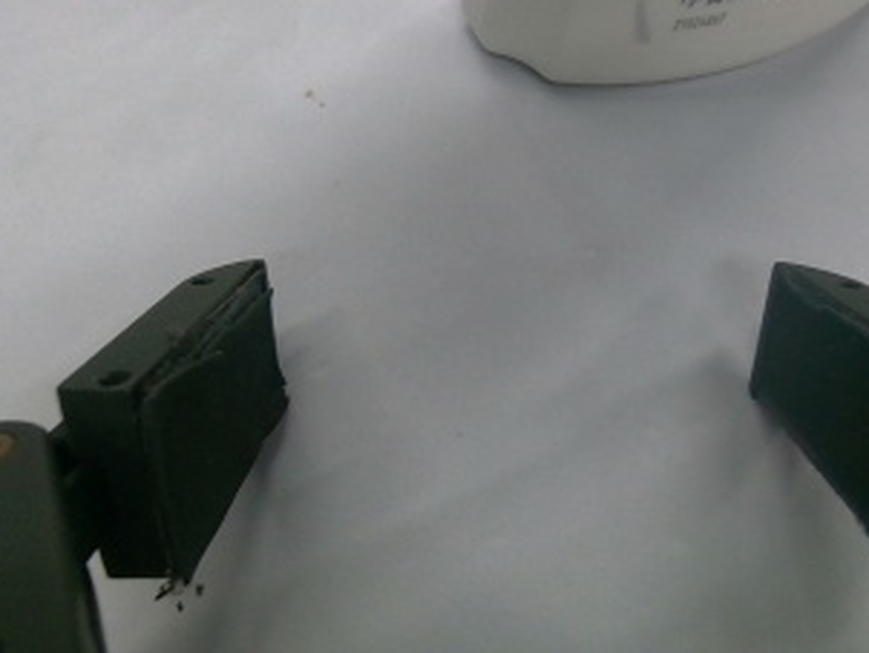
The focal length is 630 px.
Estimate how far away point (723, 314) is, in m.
0.110
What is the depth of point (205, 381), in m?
0.073
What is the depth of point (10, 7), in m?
0.139
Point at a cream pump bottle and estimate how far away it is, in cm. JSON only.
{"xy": [611, 24], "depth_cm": 11.4}
